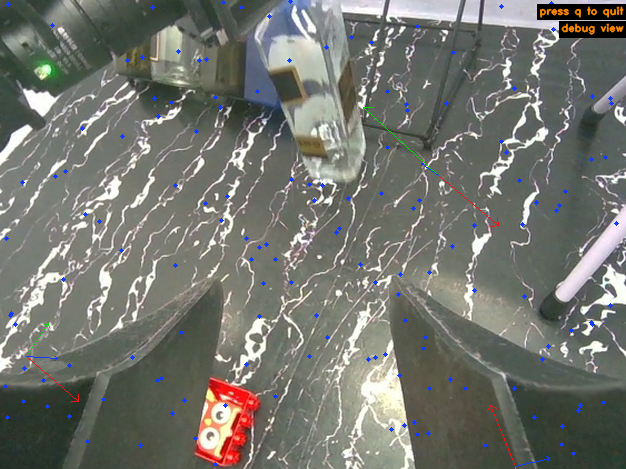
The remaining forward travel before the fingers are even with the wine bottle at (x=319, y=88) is 27.5 centimetres.
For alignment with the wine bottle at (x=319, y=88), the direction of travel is right.
